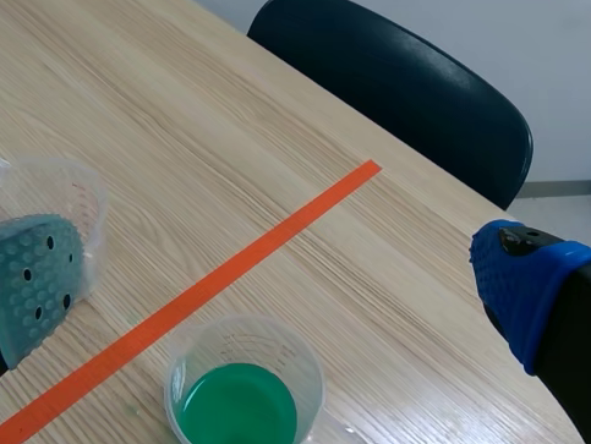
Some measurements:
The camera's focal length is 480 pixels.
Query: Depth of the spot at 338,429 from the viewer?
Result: 360 millimetres
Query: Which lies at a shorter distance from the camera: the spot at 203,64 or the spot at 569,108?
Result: the spot at 203,64
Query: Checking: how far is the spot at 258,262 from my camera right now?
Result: 448 millimetres
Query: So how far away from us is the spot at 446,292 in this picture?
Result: 463 millimetres
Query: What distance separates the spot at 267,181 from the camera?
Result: 515 millimetres
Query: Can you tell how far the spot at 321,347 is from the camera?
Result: 404 millimetres
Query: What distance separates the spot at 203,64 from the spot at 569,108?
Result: 1173 millimetres
